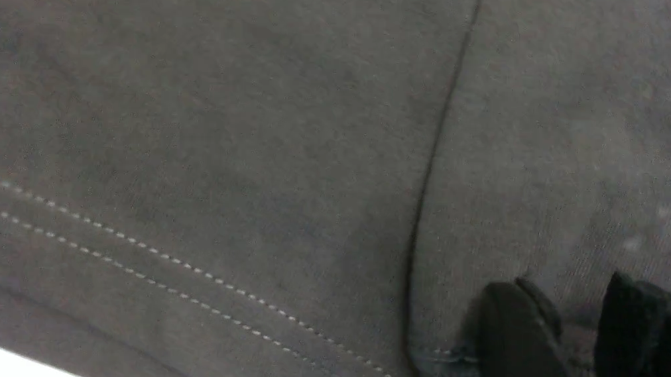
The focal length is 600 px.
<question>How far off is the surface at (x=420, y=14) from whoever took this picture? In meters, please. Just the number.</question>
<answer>0.128</answer>
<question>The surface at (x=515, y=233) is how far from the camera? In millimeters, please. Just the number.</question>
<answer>129</answer>
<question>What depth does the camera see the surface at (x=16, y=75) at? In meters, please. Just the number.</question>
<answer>0.129</answer>
